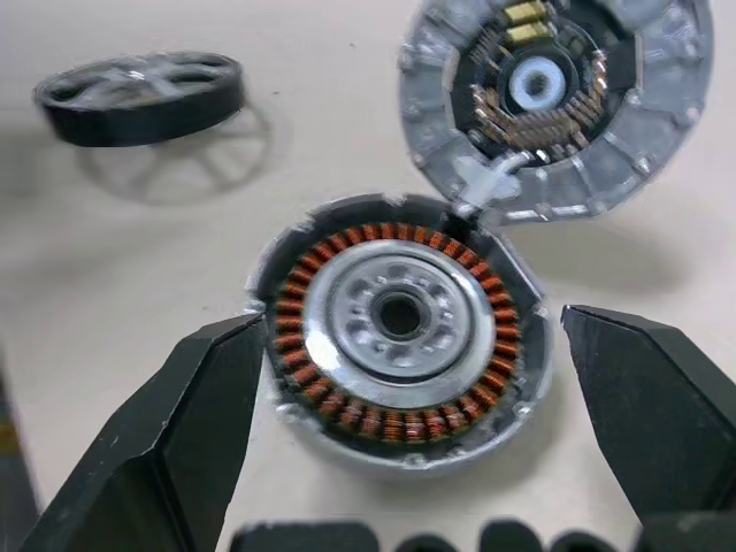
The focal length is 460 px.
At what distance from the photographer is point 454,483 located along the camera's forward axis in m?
0.135

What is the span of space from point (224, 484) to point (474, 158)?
123 mm

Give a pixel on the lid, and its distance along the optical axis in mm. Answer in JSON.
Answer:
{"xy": [553, 104], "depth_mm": 144}

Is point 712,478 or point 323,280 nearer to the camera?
point 712,478

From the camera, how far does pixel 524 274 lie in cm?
14.7

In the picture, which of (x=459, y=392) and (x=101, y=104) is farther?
(x=101, y=104)

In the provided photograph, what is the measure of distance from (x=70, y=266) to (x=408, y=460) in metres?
0.138

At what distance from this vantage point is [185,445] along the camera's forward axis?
0.210ft

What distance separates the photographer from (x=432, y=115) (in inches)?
6.14

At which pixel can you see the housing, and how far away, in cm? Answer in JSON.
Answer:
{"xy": [397, 334], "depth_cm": 13.6}

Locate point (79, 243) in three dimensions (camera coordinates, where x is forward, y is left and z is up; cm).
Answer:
(17.1, 10.7, 1.3)

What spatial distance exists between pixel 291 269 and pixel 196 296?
0.131ft

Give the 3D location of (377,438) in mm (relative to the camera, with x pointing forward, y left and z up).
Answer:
(120, -4, -43)

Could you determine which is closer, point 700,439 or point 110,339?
point 700,439

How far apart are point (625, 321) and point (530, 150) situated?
8.4cm

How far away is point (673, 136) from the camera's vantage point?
13.0cm

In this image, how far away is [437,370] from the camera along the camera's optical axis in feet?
0.426

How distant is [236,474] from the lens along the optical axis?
0.271 feet

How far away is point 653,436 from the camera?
0.073m
